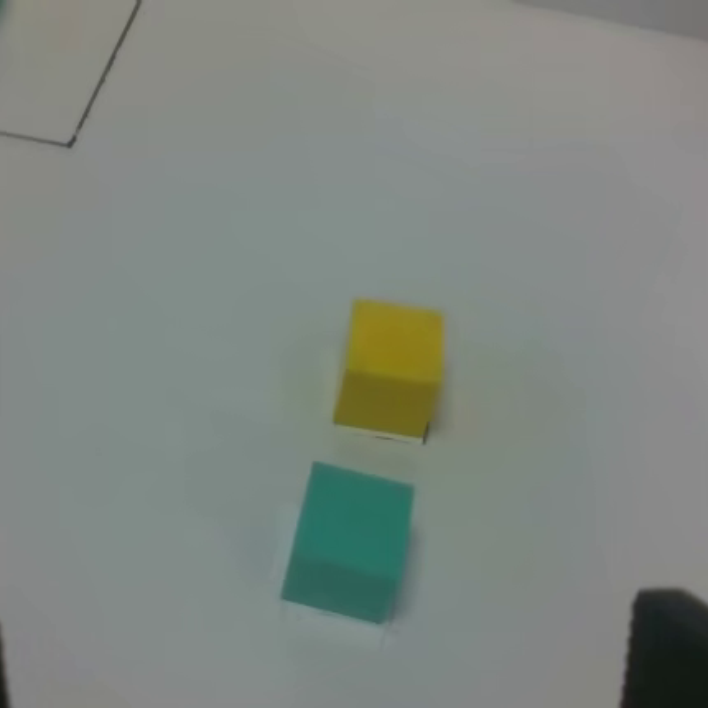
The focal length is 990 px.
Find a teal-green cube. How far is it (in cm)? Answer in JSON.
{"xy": [348, 540], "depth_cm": 35.7}
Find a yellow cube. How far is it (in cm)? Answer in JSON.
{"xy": [394, 366], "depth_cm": 40.8}
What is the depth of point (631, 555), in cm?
40.7
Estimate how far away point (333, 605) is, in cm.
37.3
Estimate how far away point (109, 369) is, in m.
0.44
